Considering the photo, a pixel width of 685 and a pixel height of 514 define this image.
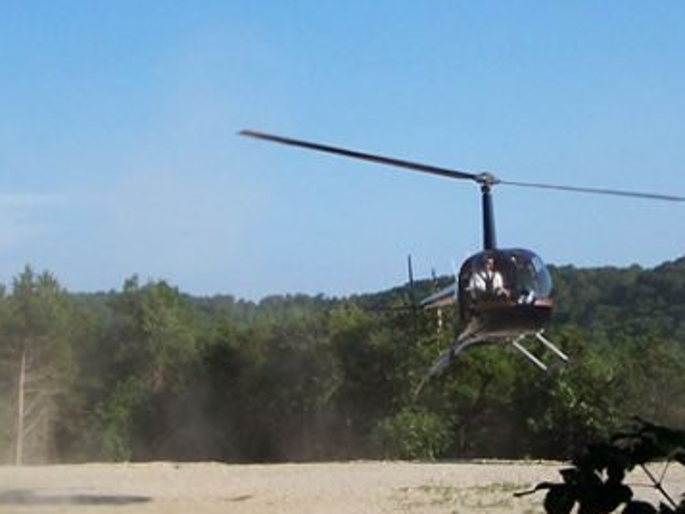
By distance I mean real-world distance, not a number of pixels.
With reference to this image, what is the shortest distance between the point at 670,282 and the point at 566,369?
675cm

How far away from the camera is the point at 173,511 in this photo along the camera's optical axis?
65.1 feet

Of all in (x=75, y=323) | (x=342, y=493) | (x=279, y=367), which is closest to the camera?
(x=342, y=493)

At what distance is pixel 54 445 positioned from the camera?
59827 mm

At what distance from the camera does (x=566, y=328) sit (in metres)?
38.1

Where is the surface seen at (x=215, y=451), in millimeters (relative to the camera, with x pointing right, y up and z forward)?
(-4322, -6708, 51048)

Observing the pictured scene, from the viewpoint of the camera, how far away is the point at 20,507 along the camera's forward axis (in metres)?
21.1

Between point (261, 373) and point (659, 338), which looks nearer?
point (659, 338)

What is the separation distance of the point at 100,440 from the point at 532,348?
92.6 ft

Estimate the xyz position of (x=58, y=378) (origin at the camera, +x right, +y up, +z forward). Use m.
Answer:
(-11.46, -4.92, 60.61)

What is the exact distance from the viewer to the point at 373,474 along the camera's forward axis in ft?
80.1

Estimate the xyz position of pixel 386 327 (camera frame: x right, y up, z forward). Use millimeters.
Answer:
(1397, -2194, 45696)

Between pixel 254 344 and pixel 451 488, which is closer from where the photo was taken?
pixel 451 488

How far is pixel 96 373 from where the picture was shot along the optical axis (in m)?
64.1

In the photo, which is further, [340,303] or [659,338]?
[340,303]

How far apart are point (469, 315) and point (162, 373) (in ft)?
142

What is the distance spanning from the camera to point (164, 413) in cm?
5679

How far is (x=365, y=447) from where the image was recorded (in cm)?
4300

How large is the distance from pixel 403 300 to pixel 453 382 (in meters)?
4.54

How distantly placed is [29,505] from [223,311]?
5783 centimetres

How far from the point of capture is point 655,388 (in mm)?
33488

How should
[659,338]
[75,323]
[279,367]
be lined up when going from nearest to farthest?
[659,338] → [279,367] → [75,323]

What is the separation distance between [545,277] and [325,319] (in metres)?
31.1
